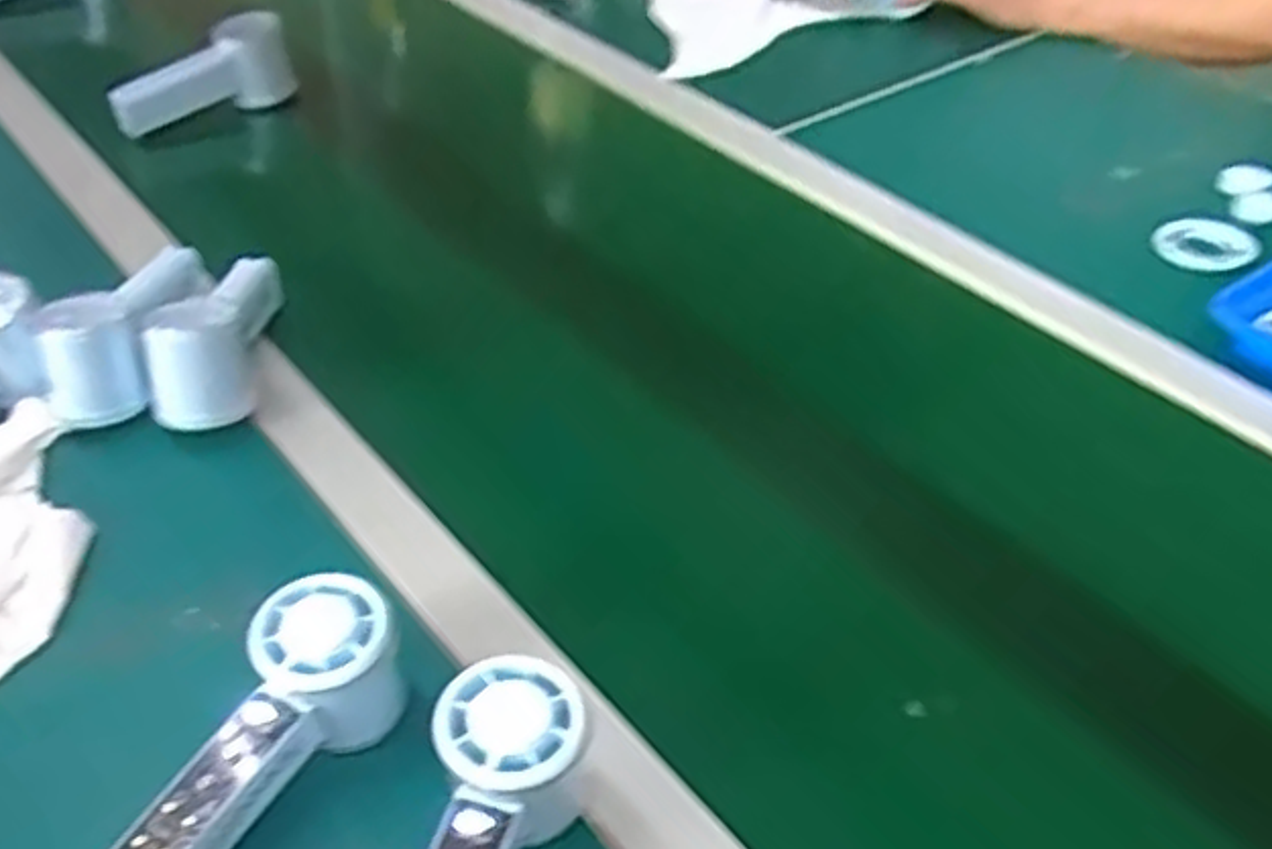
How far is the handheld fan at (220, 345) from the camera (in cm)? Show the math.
Edge pixels: (238, 259), (238, 423)
Physical size ≈ 9.7 cm
Size in the image = 423 - 259 = 164 px
Focal length ≈ 1160 px
Distance from the camera = focal length · physical size / size in the image = 1160 · 9.7 / 164 = 68.6 cm
